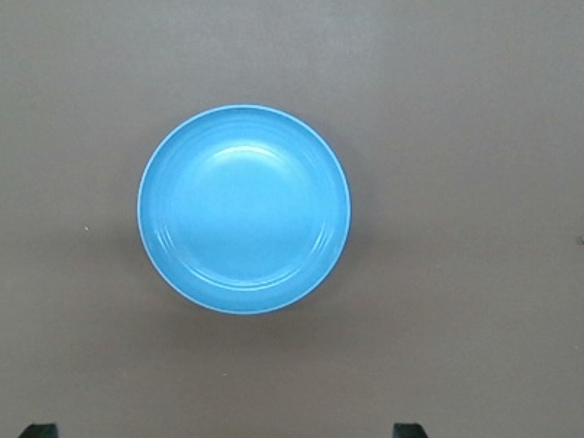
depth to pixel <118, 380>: 57.2 centimeters
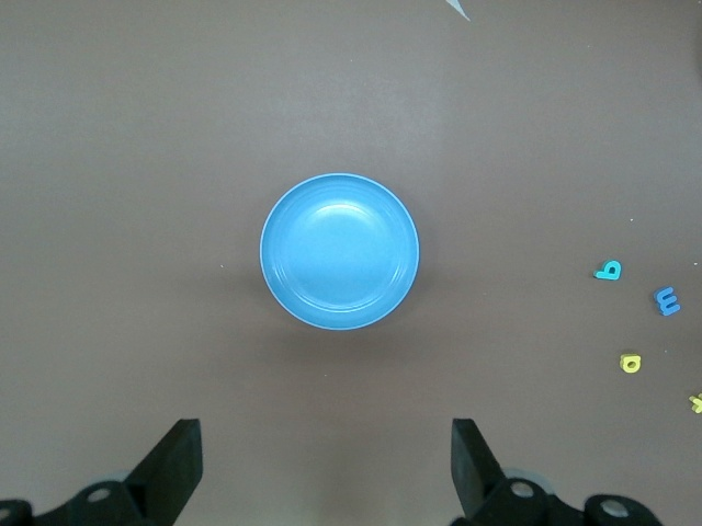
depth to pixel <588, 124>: 52.8 centimeters
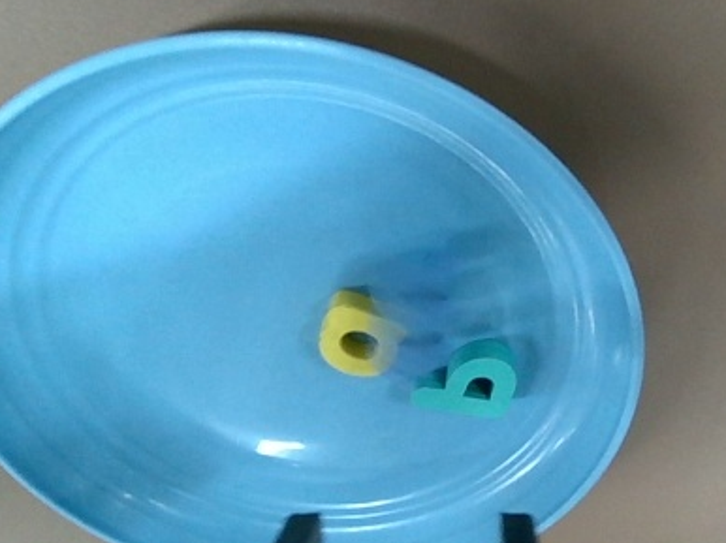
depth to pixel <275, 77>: 17.8 centimeters
